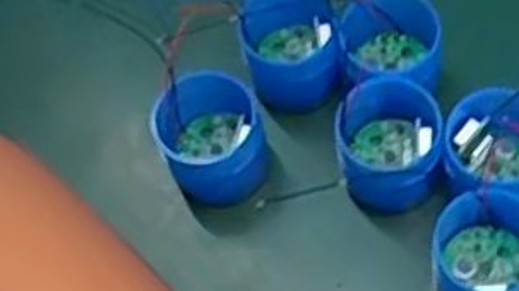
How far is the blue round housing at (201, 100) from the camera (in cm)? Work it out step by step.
Opposite edges: (209, 71), (209, 207)
Actual size ≈ 4.0 cm
Size in the image = 207 - 71 = 136 px
Focal length ≈ 1050 px
Depth = focal length · actual size / size in the image = 1050 · 4.0 / 136 = 30.9 cm
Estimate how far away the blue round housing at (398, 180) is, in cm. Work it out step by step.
Opposite edges: (387, 76), (387, 213)
Actual size ≈ 3.9 cm
Size in the image = 213 - 76 = 137 px
Depth = focal length · actual size / size in the image = 1050 · 3.9 / 137 = 29.9 cm
